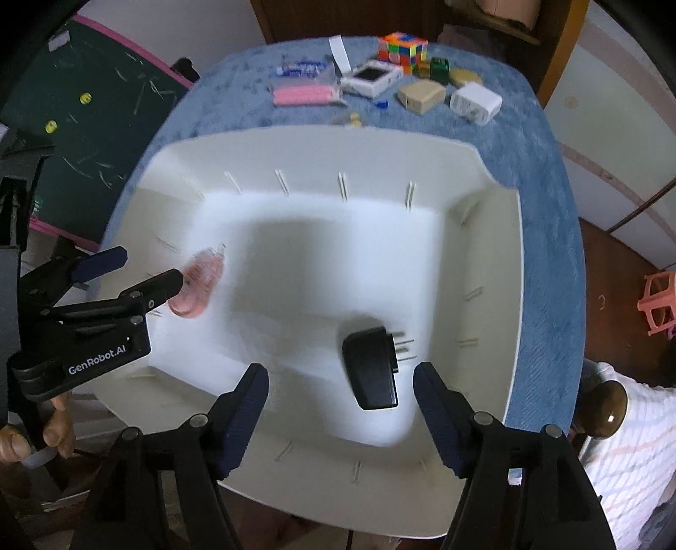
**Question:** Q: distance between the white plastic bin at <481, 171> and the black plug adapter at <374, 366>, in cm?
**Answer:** roughly 15.4 cm

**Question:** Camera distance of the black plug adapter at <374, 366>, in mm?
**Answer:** roughly 173 mm

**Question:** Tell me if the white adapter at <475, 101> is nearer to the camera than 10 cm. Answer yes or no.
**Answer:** no

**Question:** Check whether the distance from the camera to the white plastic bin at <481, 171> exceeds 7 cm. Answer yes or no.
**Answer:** yes

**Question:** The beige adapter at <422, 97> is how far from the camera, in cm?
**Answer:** roughly 22.1 cm

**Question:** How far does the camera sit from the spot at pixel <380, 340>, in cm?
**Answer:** roughly 17.6 cm

